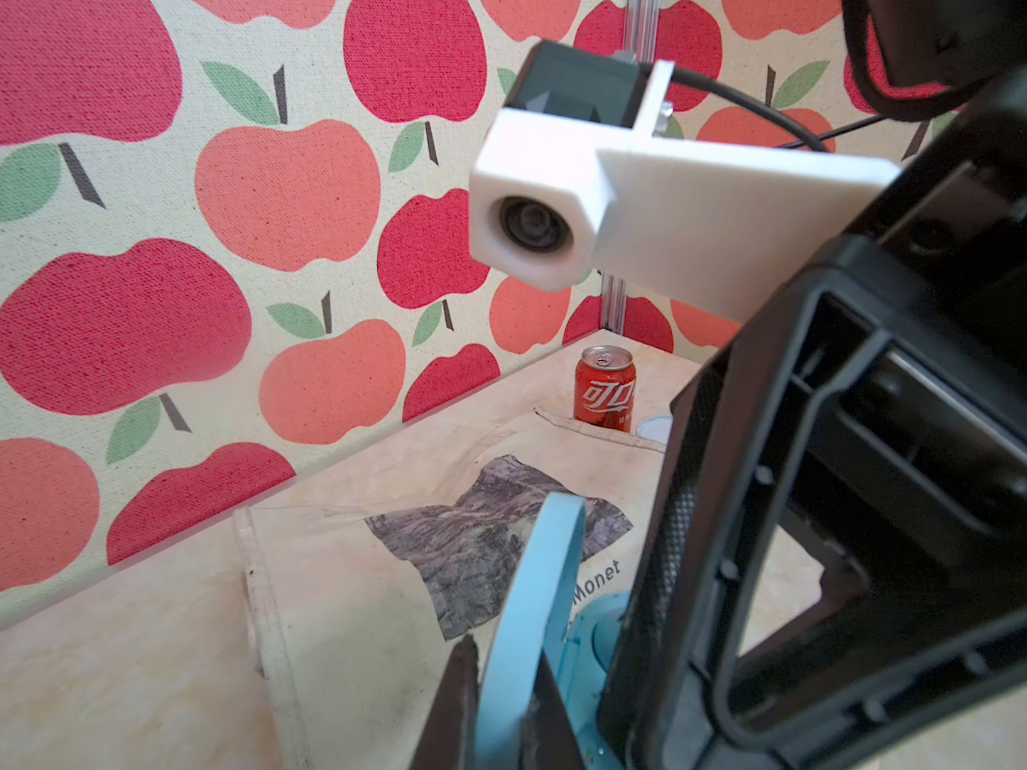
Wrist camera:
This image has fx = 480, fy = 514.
Prompt: Can the hand, opened 5 inches, get around the red can? (yes/no)
Response: yes

